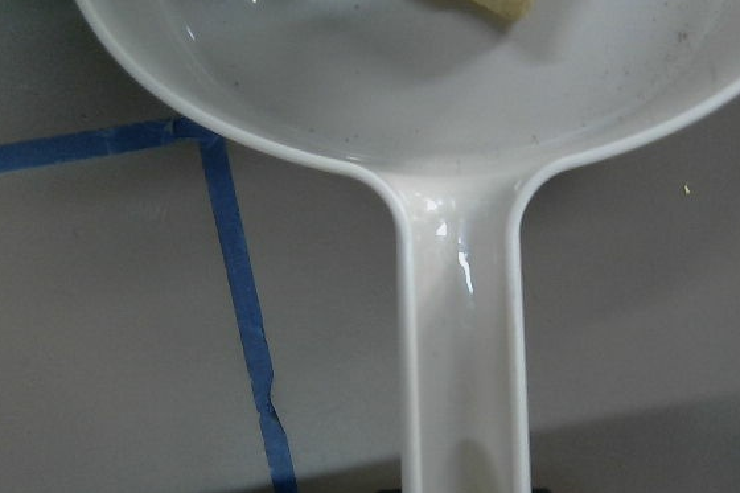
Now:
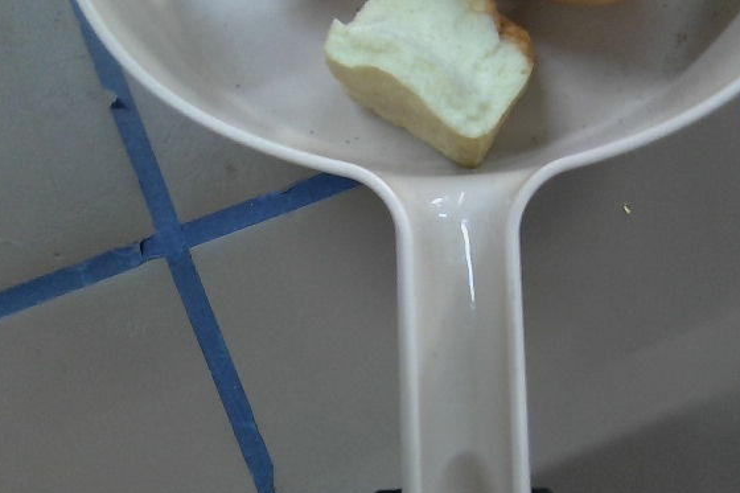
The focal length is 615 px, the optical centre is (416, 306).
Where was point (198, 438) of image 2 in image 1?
[204, 333]
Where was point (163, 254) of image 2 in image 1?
[195, 138]
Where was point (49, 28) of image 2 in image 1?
out of view
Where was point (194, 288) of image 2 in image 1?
[223, 180]
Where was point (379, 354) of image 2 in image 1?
hidden
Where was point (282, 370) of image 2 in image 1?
[299, 283]
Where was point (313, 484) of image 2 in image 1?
[310, 400]
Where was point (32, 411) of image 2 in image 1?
[39, 273]
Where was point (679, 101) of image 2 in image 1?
moved
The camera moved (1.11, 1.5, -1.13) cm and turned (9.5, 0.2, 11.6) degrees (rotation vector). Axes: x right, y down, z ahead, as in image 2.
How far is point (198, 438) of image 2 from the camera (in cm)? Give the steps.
Match in image 1: (204, 333)
Lens distortion: small
With the camera's turn undone = (204, 333) rotated by (-9.5, -0.2, -11.6) degrees = (216, 480)
Parallax in y = 480 − 438 = 42 px
Pixels from centre = 480 − 306 = 174 px
Depth = (focal length × move down − pixels from centre × move ahead) / parallax = (615 × 1.5 − 174 × (-1.13)) / 42 = (922.5 − (-196.62)) / 42 = 1119.12 / 42 = 26.6 cm
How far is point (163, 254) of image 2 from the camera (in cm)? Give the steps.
Match in image 1: (195, 138)
Lens distortion: small
With the camera's turn undone = (195, 138) rotated by (-9.5, -0.2, -11.6) degrees = (180, 289)
Parallax in y = 289 − 254 = 35 px
Pixels from centre = 289 − 306 = -17 px
Depth = (focal length × move down − pixels from centre × move ahead) / parallax = (615 × 1.5 − (-17) × (-1.13)) / 35 = (922.5 − 19.21) / 35 = 903.29 / 35 = 25.8 cm
